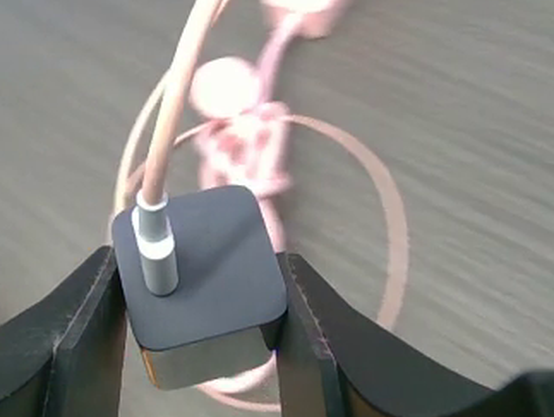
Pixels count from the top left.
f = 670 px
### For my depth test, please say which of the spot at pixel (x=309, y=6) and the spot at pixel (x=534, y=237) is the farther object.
The spot at pixel (x=309, y=6)

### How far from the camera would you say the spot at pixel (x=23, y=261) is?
38.4 cm

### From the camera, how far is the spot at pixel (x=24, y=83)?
47.2 cm

